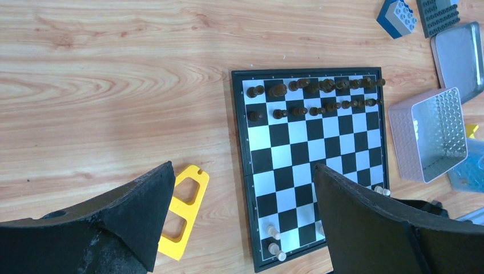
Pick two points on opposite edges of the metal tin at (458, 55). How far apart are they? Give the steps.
Physical span ≈ 19.2 cm
Endpoints: (453, 27), (468, 100)
Span in pixels = sqrt((468 - 453)^2 + (100 - 27)^2) = 75 px
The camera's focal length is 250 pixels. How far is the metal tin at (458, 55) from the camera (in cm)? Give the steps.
Depth = focal length * physical span / span in pixels = 250 * 19.2 / 75 = 64.0 cm
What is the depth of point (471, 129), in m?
0.627
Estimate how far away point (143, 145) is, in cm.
33.7
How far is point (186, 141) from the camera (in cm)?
36.0
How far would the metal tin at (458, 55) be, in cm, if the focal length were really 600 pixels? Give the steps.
Depth = focal length * physical span / span in pixels = 600 * 19.2 / 75 = 153.6 cm
